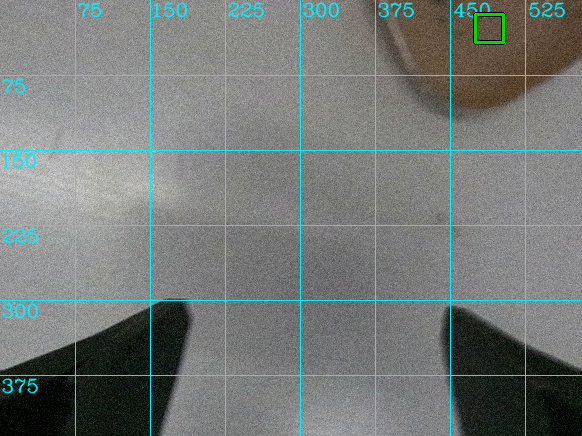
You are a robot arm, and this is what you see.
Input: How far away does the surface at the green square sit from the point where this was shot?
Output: 30.8cm.
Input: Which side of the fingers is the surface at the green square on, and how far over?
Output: 10.7cm right.
